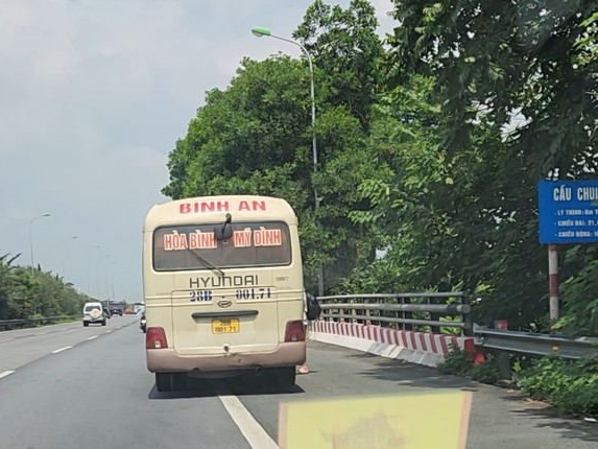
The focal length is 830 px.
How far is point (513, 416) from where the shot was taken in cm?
893

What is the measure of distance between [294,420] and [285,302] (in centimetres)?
732

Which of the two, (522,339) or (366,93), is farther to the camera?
(366,93)

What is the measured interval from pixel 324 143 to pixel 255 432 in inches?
1017

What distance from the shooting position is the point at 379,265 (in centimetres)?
2541

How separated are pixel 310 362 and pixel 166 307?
594 centimetres

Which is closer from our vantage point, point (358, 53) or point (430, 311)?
point (430, 311)

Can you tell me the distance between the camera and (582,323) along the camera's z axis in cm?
1021

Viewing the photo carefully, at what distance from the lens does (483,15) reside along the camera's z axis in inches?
478

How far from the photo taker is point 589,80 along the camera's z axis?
12.4 metres

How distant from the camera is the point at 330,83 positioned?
114 ft

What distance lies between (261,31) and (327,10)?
5.33 meters

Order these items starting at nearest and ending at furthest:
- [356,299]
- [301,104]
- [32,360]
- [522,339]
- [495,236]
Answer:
[522,339]
[495,236]
[32,360]
[356,299]
[301,104]

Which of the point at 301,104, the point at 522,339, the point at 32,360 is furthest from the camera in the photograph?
the point at 301,104

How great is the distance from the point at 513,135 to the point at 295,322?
4791 millimetres

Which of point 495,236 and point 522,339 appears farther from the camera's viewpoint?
point 495,236

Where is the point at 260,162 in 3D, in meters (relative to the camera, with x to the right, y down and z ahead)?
(-1.60, -2.57, 34.49)

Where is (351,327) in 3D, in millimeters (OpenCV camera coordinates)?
(1346, 2659, 21646)

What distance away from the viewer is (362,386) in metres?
11.8

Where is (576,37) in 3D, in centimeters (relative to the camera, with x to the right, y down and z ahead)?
(398, -269, 1218)

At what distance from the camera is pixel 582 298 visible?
416 inches

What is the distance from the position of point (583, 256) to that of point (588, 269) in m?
1.93

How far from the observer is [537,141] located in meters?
12.9
